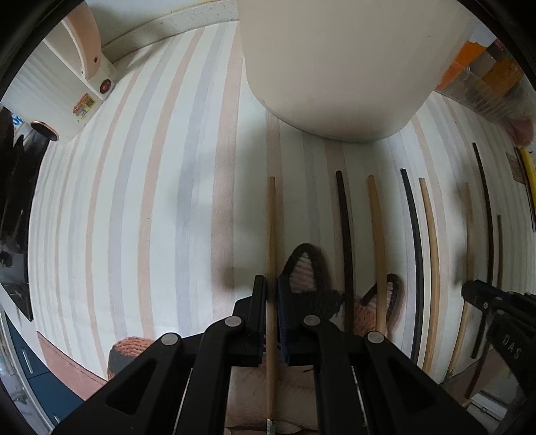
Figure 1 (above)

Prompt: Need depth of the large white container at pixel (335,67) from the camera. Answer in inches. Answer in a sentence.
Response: The range from the camera to the large white container at pixel (335,67) is 2.9 inches.

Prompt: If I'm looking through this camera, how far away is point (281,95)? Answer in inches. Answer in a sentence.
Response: The distance between the lens and point (281,95) is 4.4 inches.

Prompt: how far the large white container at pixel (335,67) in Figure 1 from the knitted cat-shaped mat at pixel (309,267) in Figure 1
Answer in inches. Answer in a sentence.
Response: As the crow flies, the large white container at pixel (335,67) in Figure 1 to the knitted cat-shaped mat at pixel (309,267) in Figure 1 is 4.8 inches.

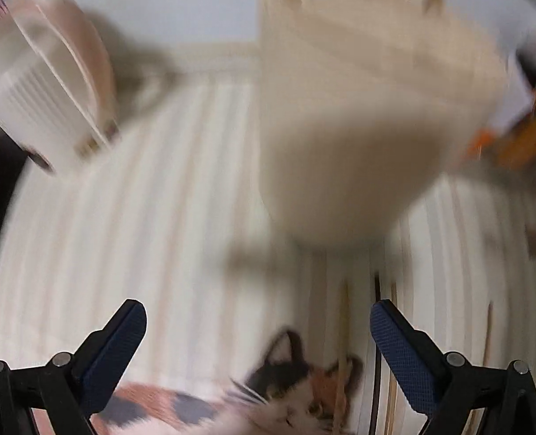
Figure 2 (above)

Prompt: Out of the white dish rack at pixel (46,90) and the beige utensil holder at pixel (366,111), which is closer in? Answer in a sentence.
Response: In this photo, of the white dish rack at pixel (46,90) and the beige utensil holder at pixel (366,111), the one closer to the camera is the beige utensil holder.

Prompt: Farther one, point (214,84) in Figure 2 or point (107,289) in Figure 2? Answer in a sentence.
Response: Between point (107,289) in Figure 2 and point (214,84) in Figure 2, the one that lies farther from the camera is point (214,84) in Figure 2.

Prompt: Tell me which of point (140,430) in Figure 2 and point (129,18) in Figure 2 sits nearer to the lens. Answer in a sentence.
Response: Between point (129,18) in Figure 2 and point (140,430) in Figure 2, the nearer to the camera turns out to be point (140,430) in Figure 2.

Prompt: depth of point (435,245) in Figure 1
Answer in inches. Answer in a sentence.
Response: The depth of point (435,245) in Figure 1 is 5.1 inches.

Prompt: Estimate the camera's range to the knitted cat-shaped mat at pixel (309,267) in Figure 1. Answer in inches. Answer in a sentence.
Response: The knitted cat-shaped mat at pixel (309,267) in Figure 1 sits 5.2 inches from the camera.

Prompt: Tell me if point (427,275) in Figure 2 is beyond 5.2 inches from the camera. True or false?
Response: True

